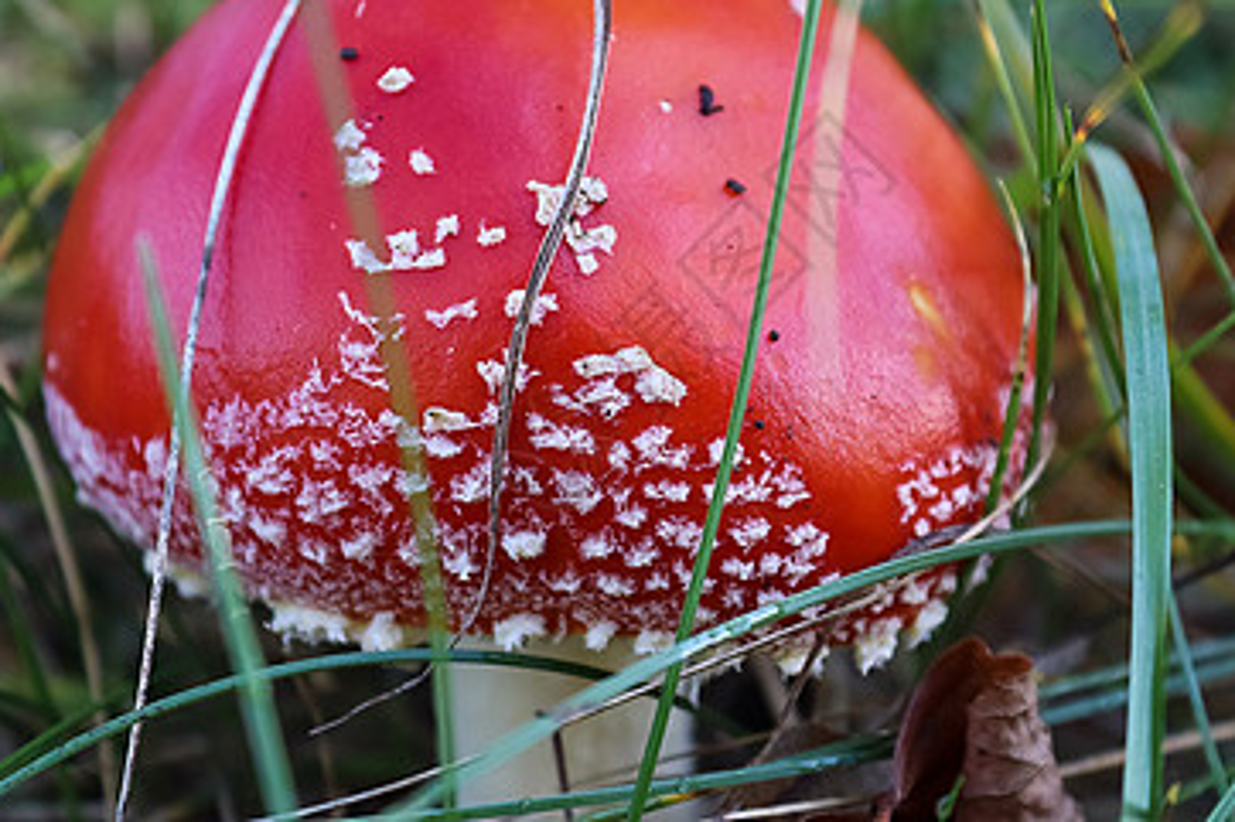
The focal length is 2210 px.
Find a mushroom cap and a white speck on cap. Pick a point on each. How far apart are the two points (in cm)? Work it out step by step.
Mushroom cap: pixel (619, 312), depth ≈ 20.9 cm
White speck on cap: pixel (397, 254), depth ≈ 20.9 cm
Gap in the image plane ≈ 2.2 cm
Depth gap = 20.9 - 20.9 = 0.0 cm
Distance = √(gap in the image plane² + depth gap²) = √(2.2² + 0.0²) = 2.2 cm
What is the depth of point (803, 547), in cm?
21.1
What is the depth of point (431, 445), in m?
0.21
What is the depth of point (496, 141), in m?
0.21
